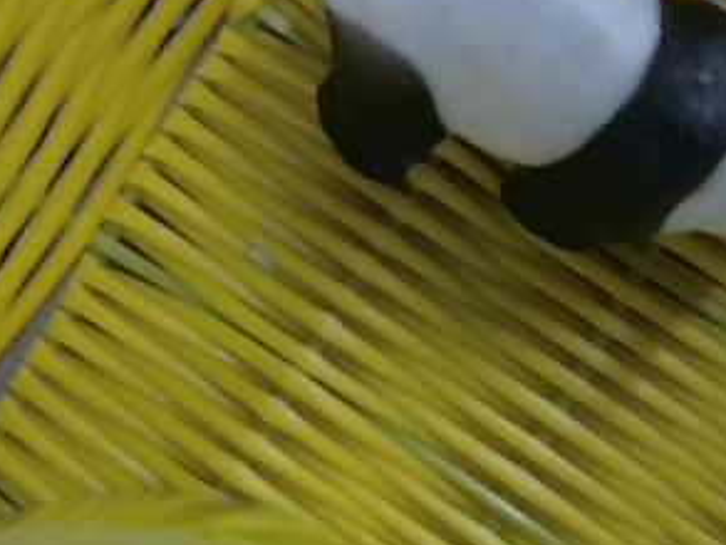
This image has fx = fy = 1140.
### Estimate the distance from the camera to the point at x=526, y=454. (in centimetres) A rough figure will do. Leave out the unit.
17

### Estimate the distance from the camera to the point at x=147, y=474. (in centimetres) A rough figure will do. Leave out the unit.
17

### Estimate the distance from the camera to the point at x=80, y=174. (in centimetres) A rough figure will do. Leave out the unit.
17

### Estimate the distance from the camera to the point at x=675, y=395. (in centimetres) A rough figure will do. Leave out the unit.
18

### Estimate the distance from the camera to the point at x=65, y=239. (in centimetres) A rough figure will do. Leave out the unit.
17

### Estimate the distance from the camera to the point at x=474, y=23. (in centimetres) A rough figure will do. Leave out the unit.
14

